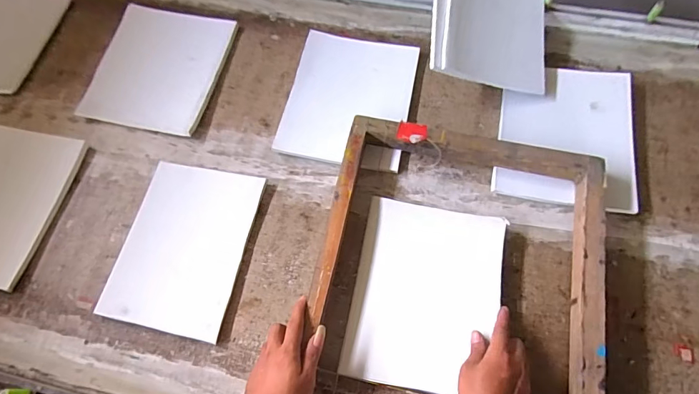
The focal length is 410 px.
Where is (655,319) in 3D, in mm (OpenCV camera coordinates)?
(434, 174, 588)

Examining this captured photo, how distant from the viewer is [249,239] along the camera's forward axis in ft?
2.154

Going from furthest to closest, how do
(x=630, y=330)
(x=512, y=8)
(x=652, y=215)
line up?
(x=512, y=8) → (x=652, y=215) → (x=630, y=330)

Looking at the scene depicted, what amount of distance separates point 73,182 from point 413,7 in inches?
27.30

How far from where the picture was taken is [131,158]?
71.4 cm

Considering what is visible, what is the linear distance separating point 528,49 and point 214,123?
1.879 ft

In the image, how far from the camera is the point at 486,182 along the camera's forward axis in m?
0.690

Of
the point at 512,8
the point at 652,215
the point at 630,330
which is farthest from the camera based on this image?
the point at 512,8

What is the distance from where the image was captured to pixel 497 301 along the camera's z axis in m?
0.583

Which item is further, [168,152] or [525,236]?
[168,152]

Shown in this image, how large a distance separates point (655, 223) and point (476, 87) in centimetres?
36.1

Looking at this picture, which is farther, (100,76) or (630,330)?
(100,76)

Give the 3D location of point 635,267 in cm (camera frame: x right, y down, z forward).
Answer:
(42.7, 10.5, 62.2)

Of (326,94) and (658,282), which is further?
(326,94)

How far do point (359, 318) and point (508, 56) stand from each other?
0.522m

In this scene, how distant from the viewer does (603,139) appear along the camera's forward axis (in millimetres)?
689

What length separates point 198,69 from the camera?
77.1 centimetres

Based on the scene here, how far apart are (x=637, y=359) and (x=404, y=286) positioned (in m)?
0.329

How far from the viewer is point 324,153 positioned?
28.27 inches

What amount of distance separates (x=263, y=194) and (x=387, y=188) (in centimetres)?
20.6

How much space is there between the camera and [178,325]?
60.0 cm

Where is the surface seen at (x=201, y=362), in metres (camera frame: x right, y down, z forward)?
(-0.214, 0.240, 0.585)

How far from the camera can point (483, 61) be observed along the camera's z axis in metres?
0.748
